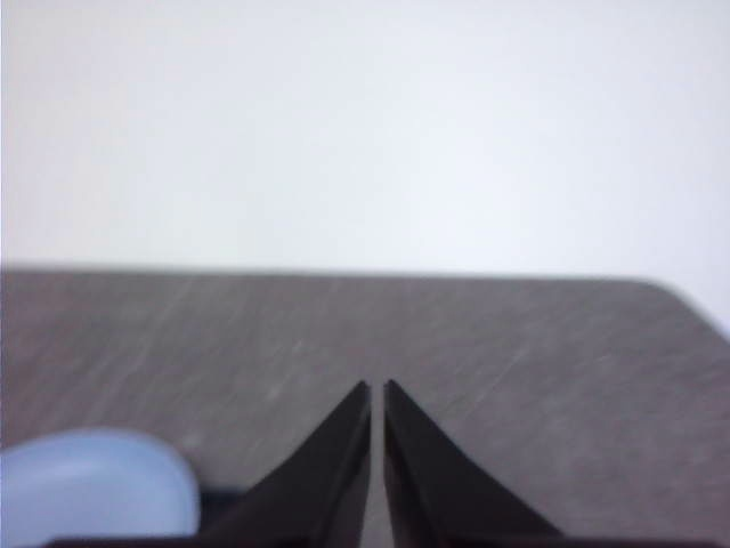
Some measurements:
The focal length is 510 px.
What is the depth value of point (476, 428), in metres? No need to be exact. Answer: 0.49 m
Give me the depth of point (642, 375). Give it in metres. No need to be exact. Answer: 0.59 m
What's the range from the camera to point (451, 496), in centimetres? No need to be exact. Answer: 7 cm
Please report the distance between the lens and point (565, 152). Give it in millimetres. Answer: 715 mm
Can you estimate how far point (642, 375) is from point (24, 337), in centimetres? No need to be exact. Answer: 70 cm
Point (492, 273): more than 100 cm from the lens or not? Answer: no
